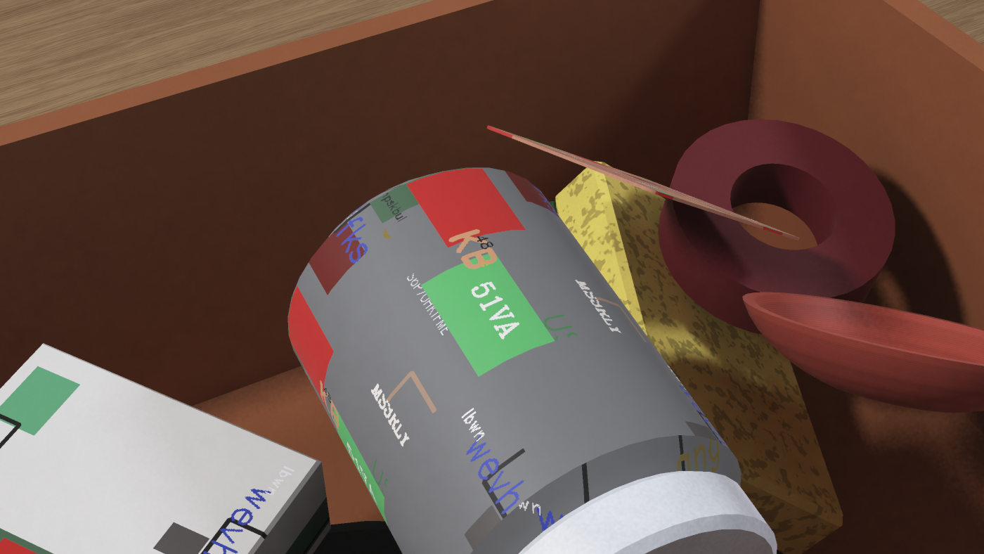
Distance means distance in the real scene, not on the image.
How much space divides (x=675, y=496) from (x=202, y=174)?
215 mm

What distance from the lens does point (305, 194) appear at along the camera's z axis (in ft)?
1.605

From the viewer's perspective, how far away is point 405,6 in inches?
90.82

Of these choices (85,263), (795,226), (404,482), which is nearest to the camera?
(404,482)

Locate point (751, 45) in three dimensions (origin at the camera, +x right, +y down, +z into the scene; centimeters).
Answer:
(8.9, -7.9, 54.6)

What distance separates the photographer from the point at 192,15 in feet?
7.545

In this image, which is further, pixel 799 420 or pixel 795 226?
pixel 795 226

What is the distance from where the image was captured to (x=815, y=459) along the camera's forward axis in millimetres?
461

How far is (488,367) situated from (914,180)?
0.221 meters

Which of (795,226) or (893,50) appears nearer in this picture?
(893,50)

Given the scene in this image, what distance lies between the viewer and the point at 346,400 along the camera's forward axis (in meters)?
0.343

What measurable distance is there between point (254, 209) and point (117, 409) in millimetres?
125

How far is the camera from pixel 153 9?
2315mm

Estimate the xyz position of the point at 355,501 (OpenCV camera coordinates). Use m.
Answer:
(-0.041, 0.068, 0.485)

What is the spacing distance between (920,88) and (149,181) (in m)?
0.228

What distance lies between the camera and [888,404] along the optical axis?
51.2 cm

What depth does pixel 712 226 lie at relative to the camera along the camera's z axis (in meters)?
0.460
